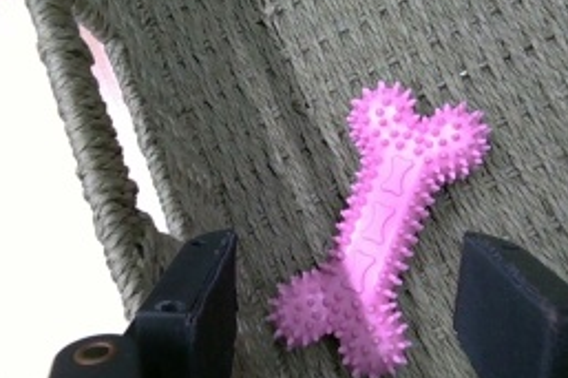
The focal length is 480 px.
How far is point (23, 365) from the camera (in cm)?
24.4
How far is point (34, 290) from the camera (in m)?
0.248
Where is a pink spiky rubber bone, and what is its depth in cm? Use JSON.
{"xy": [418, 151], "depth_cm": 18.9}
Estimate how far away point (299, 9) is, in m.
0.239
